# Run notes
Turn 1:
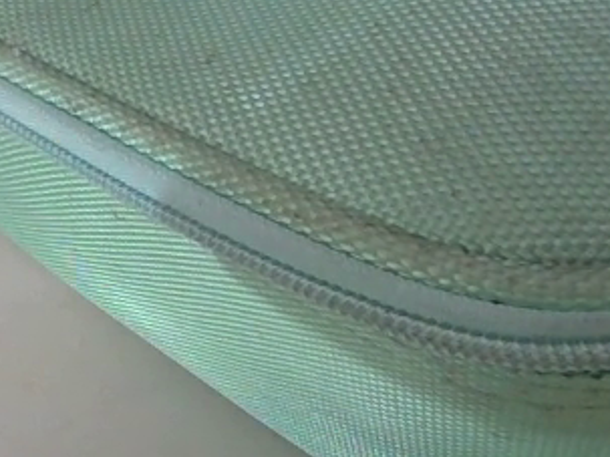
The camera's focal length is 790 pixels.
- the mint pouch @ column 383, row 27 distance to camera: 112 mm.
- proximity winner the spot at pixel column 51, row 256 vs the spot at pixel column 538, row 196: The spot at pixel column 538, row 196.
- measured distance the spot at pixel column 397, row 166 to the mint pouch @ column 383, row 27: 25 mm.
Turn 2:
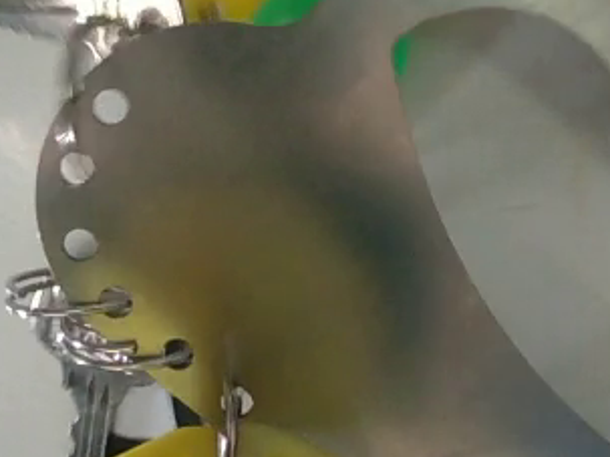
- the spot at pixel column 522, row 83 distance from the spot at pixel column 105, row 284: 65 mm.
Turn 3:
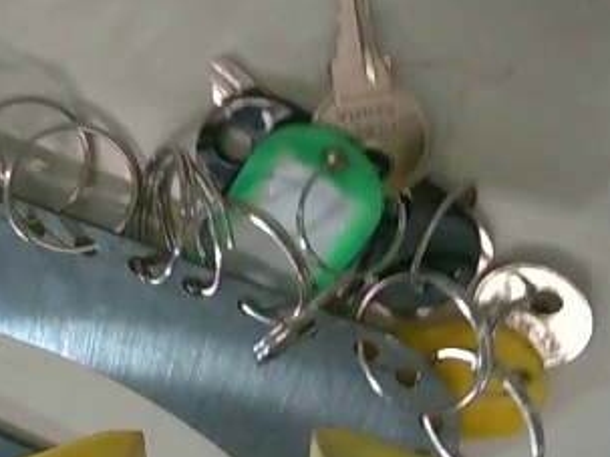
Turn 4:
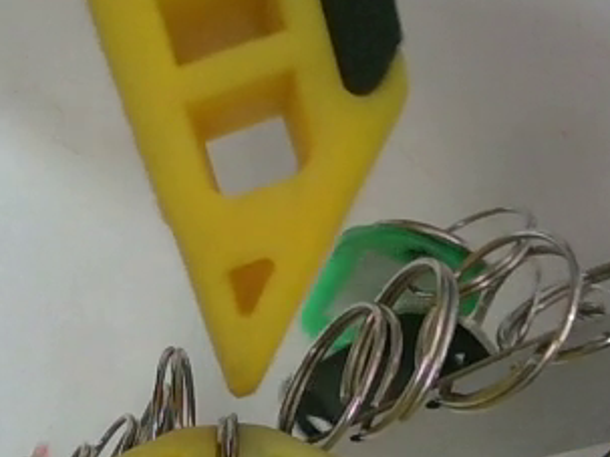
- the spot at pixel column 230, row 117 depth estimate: 76 mm.
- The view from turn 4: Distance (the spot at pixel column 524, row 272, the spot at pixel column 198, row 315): 105 mm.
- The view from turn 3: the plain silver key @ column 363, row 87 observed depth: 121 mm.
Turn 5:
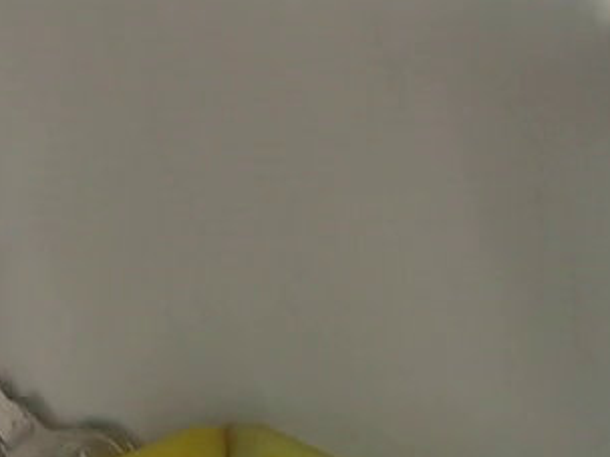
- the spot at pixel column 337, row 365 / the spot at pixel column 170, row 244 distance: 26 mm.
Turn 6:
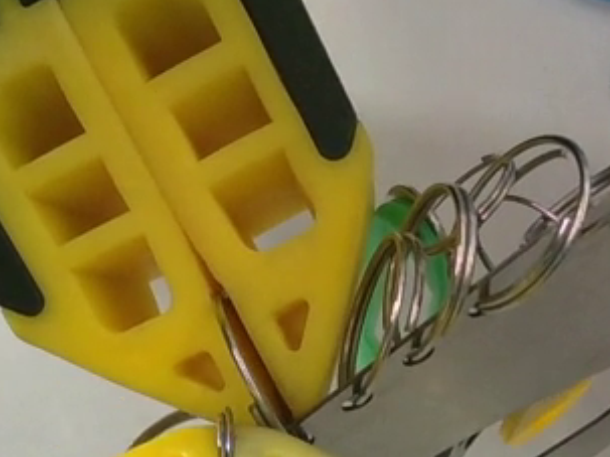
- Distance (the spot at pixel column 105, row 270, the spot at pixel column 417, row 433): 51 mm.
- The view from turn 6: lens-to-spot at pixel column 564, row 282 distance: 99 mm.
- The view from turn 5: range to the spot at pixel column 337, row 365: 99 mm.
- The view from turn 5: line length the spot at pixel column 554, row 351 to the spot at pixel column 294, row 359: 32 mm.
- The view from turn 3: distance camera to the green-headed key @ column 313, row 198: 122 mm.
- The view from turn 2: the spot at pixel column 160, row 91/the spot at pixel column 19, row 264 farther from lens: The spot at pixel column 19, row 264.
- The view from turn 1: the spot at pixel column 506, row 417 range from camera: 103 mm.
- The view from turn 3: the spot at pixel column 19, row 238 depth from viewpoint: 136 mm.
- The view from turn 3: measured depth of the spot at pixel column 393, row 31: 118 mm.
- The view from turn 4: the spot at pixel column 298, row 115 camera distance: 76 mm.
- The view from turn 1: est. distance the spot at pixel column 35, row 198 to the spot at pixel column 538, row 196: 96 mm.
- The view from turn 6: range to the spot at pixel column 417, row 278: 101 mm.
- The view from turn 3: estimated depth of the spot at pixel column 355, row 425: 144 mm.
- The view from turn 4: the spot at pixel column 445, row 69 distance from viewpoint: 290 mm.
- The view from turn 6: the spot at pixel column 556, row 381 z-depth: 117 mm.
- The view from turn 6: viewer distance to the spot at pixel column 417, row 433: 117 mm.
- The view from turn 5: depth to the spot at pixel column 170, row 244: 100 mm.
